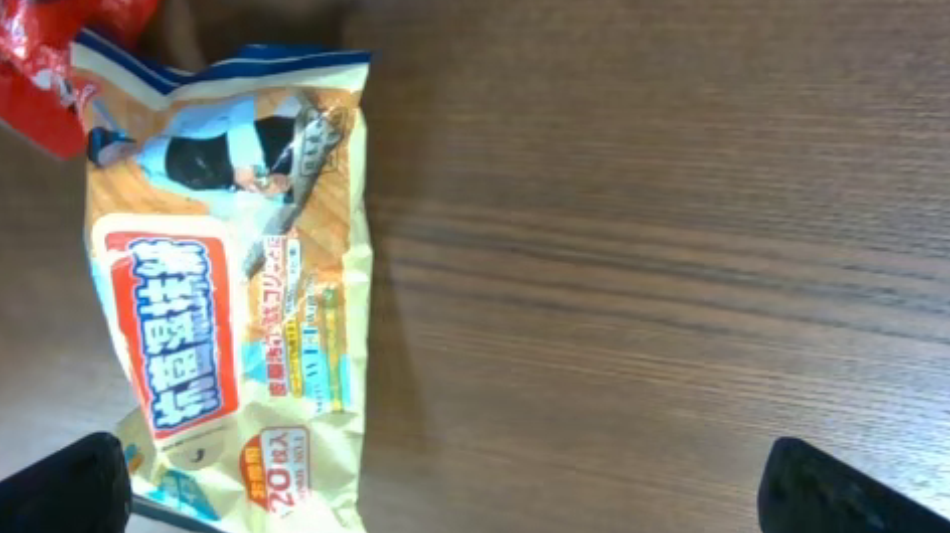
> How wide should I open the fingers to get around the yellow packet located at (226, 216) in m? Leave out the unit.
0.100
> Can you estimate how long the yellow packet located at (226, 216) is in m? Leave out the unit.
0.184
